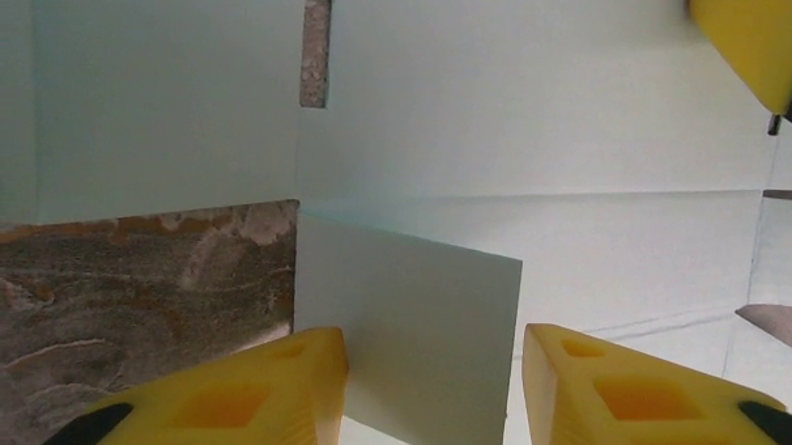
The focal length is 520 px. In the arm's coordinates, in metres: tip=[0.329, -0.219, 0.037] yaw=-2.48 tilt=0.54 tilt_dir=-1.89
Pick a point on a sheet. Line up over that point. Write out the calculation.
Sheet: at (523, 43)
Where the gripper would land: (431, 355)
Error right in the image ≈ 0.032 m
Error up in the image ≈ 0.057 m
Image right, in the arm's axes = (cos(yaw), sin(yaw)) = (cos(-2.48), sin(-2.48)) = (-0.789, -0.614)
Image up, in the arm's axes = (-sin(yaw), cos(yaw)) = (0.614, -0.789)
Move = error right × image right + error up × image up = 0.032 × (-0.789, -0.614) + 0.057 × (0.614, -0.789) = (0.010, -0.065) m
Target = tip + move = (0.329, -0.219) + (0.010, -0.065) = (0.339, -0.284) m
Length of the move = √(0.010² + (-0.065)²) = 0.066 m
Lined up already (within 0.02 m)? 0.066 ≥ 0.02, so no
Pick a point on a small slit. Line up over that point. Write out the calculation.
Small slit: at (315, 51)
Where the gripper would land: (431, 355)
Error right in the image ≈ -0.015 m
Error up in the image ≈ 0.054 m
Image right, in the arm's axes = (cos(yaw), sin(yaw)) = (cos(-2.48), sin(-2.48)) = (-0.789, -0.614)
Image up, in the arm's axes = (-sin(yaw), cos(yaw)) = (0.614, -0.789)
Move = error right × image right + error up × image up = -0.015 × (-0.789, -0.614) + 0.054 × (0.614, -0.789) = (0.045, -0.033) m
Target = tip + move = (0.329, -0.219) + (0.045, -0.033) = (0.374, -0.252) m
Length of the move = √(0.045² + (-0.033)²) = 0.056 m
Lined up already (within 0.02 m)? 0.056 ≥ 0.02, so no
